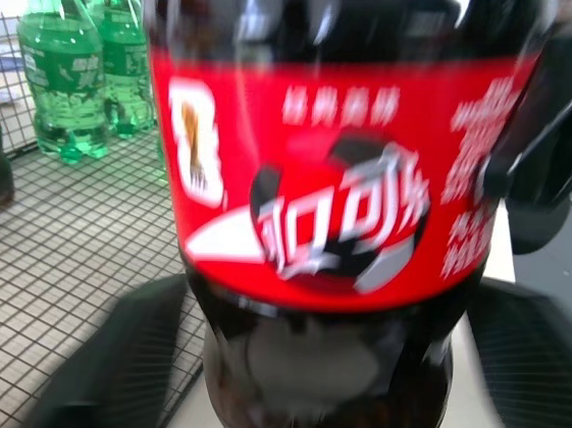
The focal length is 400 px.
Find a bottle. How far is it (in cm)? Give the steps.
Location: (57, 33)
Endpoints: (30, 85), (103, 72)
Size in the image = √((103 - 30)² + (85 - 72)²) = 74 px
Actual size ≈ 5.6 cm
Depth = focal length · actual size / size in the image = 400 · 5.6 / 74 = 30.3 cm
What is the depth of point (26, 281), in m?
0.261
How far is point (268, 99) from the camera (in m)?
0.054
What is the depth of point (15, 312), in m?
0.243
